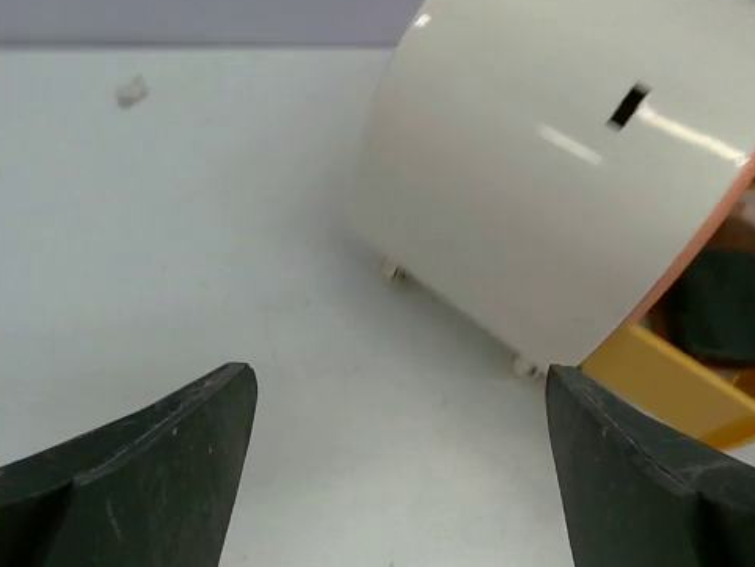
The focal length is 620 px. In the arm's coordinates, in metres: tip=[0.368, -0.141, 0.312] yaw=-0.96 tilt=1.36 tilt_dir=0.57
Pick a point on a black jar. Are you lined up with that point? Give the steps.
Black jar: pixel (730, 308)
Spot straight below the gripper: (331, 533)
Gap right in the image ≈ 0.201 m
Gap up in the image ≈ 0.102 m
Image right, in the arm's axes = (cos(yaw), sin(yaw)) = (cos(-0.96), sin(-0.96)) = (0.574, -0.819)
Image up, in the arm's axes = (-sin(yaw), cos(yaw)) = (0.819, 0.574)
Move = gap right · image right + gap up · image up = 0.201 · (0.574, -0.819) + 0.102 · (0.819, 0.574) = (0.199, -0.106) m
Goal = tip + move = (0.368, -0.141) + (0.199, -0.106) = (0.567, -0.247) m
Distance to move = √(0.199² + (-0.106)²) = 0.225 m
Lined up (within 0.02 m)? 0.225 ≥ 0.02, so no
